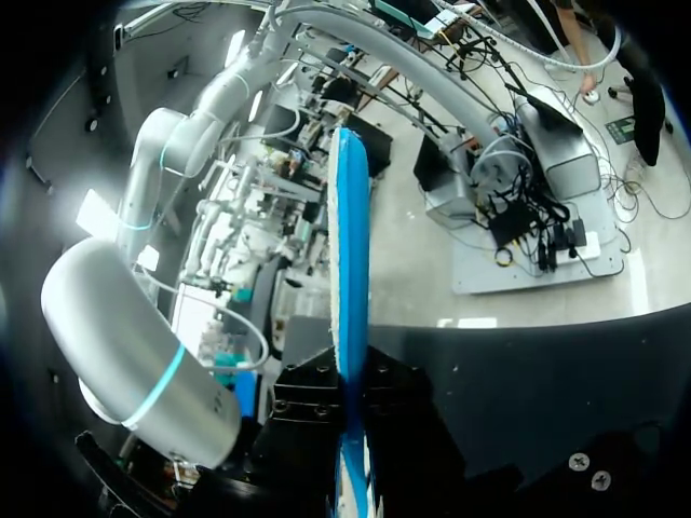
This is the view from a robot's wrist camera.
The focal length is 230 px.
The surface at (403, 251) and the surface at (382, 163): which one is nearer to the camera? the surface at (403, 251)
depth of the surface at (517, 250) 0.72 meters
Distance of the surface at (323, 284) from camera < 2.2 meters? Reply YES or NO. YES
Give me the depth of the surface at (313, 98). 4.00 meters
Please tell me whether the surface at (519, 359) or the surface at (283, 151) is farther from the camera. the surface at (283, 151)
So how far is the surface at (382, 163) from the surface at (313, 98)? 3.56 meters
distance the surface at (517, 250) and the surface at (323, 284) 1.19 meters
